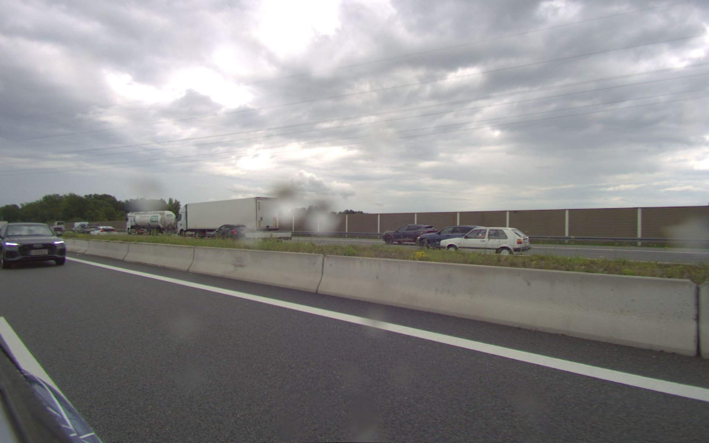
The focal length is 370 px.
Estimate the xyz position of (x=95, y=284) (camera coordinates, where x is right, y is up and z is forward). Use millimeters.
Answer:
(-6688, -1639, 9737)

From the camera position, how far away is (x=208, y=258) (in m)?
11.3

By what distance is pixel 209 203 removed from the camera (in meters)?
38.6

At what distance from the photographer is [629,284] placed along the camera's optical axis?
14.8 feet

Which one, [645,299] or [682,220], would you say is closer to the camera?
[645,299]

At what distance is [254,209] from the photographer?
3311 cm

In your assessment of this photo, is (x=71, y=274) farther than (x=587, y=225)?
No

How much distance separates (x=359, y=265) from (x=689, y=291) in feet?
15.8

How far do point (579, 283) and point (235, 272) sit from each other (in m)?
8.16

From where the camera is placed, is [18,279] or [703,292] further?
[18,279]

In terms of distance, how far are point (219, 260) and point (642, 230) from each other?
32.0 metres

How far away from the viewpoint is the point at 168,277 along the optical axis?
1114 cm

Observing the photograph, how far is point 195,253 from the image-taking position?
11.9 metres

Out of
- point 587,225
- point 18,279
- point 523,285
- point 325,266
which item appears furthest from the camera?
point 587,225

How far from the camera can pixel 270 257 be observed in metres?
9.30

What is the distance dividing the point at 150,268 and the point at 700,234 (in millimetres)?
34958

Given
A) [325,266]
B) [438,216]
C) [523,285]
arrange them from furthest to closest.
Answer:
[438,216], [325,266], [523,285]

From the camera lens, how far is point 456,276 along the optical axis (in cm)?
595

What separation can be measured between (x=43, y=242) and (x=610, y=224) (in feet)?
122

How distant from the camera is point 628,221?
95.8ft

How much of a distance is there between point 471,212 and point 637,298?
34.4 meters

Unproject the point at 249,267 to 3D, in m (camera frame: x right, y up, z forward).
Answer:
(-2.66, -1.21, 9.82)

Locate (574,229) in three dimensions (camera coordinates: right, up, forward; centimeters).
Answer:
(1936, -80, 3163)
